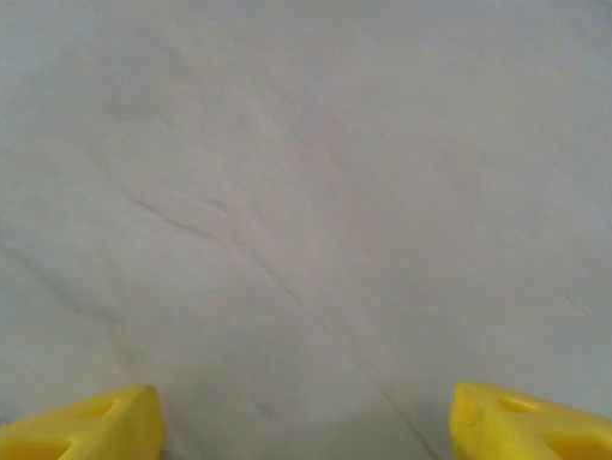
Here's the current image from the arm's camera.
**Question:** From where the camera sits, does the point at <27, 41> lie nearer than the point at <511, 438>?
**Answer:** no

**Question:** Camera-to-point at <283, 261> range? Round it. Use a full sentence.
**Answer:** Measured from the camera, the point at <283, 261> is 5 inches away.

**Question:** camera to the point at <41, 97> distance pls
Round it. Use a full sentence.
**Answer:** Seen from the camera, the point at <41, 97> lies at a depth of 5 inches.

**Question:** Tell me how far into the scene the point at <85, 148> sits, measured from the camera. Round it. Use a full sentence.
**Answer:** Looking through the camera, the point at <85, 148> is about 5 inches away.

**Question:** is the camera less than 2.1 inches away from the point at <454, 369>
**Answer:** no

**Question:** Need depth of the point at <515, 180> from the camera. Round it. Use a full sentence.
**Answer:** The point at <515, 180> lies at roughly 5 inches from the camera.

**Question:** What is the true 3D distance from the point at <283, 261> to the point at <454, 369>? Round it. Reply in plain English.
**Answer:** Straight-line distance, the point at <283, 261> to the point at <454, 369>: 2 inches.

